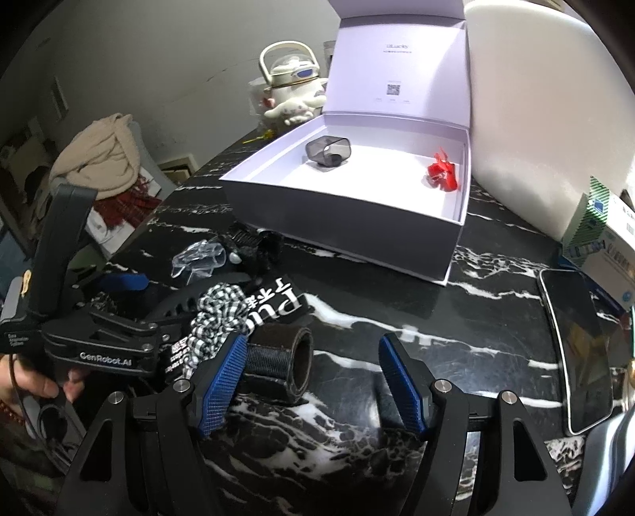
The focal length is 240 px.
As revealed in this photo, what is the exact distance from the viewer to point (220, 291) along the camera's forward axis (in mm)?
144

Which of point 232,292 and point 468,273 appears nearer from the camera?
point 232,292

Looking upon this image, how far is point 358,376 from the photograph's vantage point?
13.9cm

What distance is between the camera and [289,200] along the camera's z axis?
0.632ft

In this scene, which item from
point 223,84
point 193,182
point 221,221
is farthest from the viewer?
point 223,84

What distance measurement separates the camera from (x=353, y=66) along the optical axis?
0.28 m

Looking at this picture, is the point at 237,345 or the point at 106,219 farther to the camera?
the point at 106,219

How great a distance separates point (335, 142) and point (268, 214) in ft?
0.46

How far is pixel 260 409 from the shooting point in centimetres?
13.3

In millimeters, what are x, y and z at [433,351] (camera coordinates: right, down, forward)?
(78, 52, 138)

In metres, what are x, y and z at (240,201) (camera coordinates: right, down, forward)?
(-0.073, -0.070, 0.231)

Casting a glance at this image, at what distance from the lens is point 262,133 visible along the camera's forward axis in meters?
0.45

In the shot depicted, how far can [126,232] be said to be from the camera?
709 mm

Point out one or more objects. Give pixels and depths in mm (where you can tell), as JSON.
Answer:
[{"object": "cartoon kettle", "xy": [292, 91], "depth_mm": 303}, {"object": "green-striped carton", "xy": [595, 222]}, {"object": "red clip", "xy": [443, 171], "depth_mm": 226}, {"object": "black strap roll", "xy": [282, 365], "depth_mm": 115}, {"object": "smoky grey clip", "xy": [328, 151], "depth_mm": 283}, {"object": "open box", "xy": [349, 222], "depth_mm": 177}]

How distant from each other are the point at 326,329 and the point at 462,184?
197mm

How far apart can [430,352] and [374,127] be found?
311 millimetres

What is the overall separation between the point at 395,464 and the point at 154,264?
0.993 feet

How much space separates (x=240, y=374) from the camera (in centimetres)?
10.9
